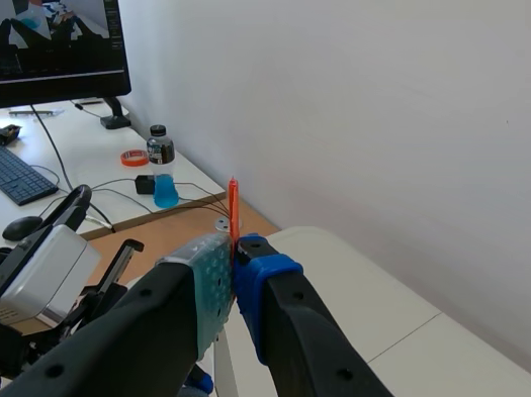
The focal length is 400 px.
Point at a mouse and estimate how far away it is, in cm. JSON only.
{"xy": [24, 226], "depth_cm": 97.4}
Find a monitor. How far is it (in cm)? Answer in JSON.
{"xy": [13, 53], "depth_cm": 114.9}
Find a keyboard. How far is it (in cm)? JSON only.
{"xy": [6, 171], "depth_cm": 120.9}
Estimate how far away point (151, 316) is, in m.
0.082
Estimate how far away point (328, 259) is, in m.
0.641
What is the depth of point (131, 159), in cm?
132.7
